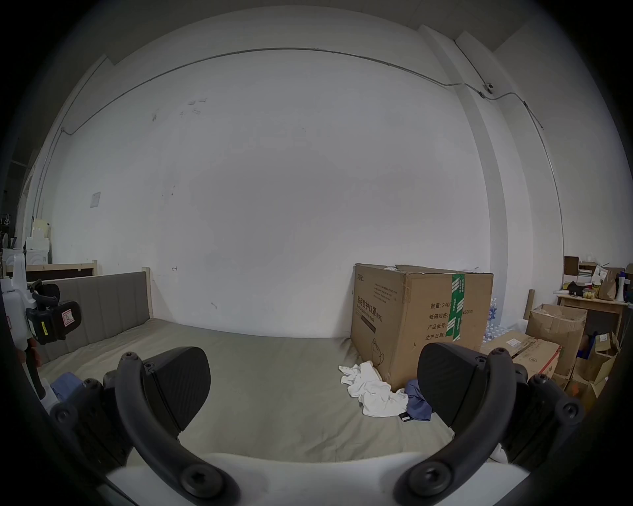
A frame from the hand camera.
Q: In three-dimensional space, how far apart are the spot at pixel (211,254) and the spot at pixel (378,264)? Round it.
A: The distance is about 112 centimetres.
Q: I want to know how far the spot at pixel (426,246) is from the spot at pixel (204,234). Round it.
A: roughly 157 centimetres
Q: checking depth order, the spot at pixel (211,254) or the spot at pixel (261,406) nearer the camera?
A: The spot at pixel (261,406).
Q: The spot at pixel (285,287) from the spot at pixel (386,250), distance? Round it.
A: About 71 centimetres, straight-line.
